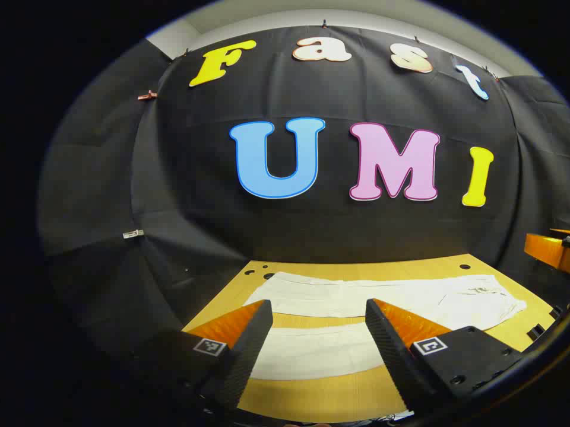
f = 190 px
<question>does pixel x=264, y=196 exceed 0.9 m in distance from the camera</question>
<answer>No</answer>
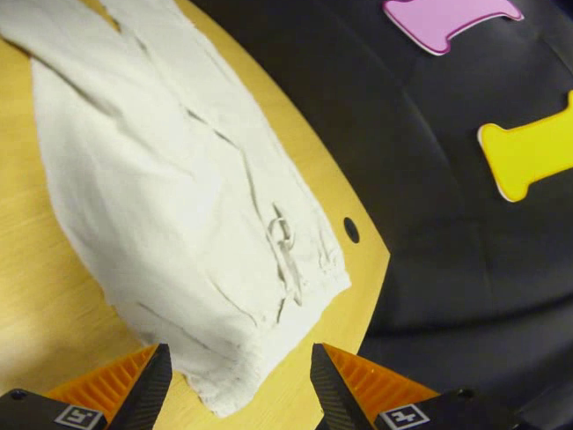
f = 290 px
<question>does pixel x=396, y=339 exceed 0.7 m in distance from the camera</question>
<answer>No</answer>
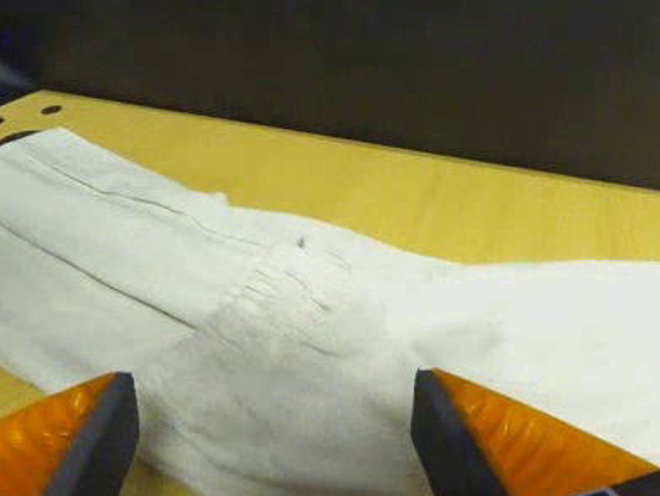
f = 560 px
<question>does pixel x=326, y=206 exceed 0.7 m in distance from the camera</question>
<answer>No</answer>
